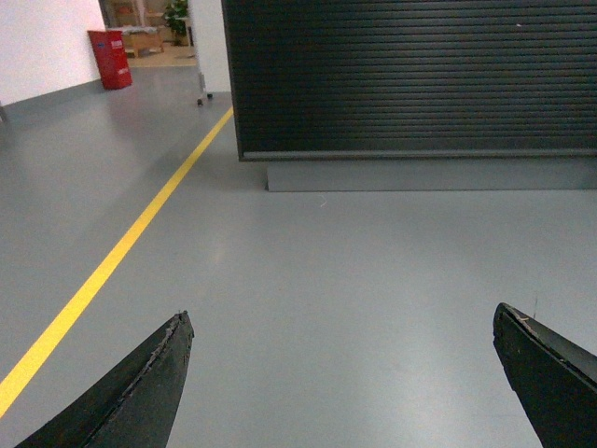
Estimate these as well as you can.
closer to camera: the spot at column 580, row 408 or the spot at column 392, row 49?
Answer:
The spot at column 580, row 408
Report the depth value at the spot at column 84, row 426.
Answer:
6.4 cm
Please report the distance between the lens and the spot at column 478, row 52.
Answer:
117.3 cm
Guess how far the spot at column 443, row 130 is from the lens.
Answer:
128.9 cm
Need depth of the spot at column 541, row 101 from the camera.
Answer:
124.6 cm
Please determine how far apart the spot at column 84, row 426 and the spot at column 392, row 49 are.
Answer:
129.5 cm
